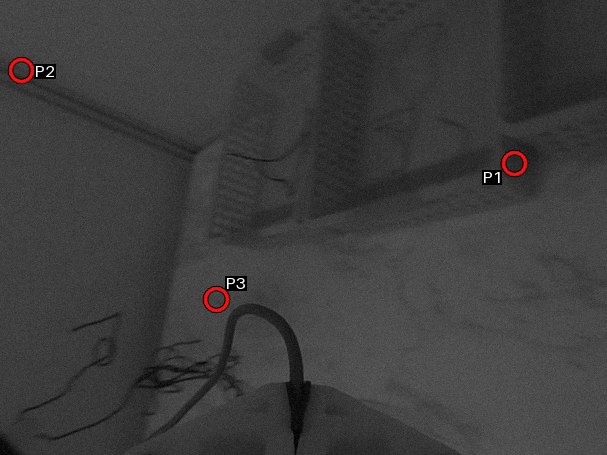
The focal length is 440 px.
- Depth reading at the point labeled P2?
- approximately 78.3 cm
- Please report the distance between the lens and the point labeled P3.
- approximately 71.4 cm
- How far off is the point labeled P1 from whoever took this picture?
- approximately 33.0 cm
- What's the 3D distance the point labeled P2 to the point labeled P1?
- approximately 84.1 cm
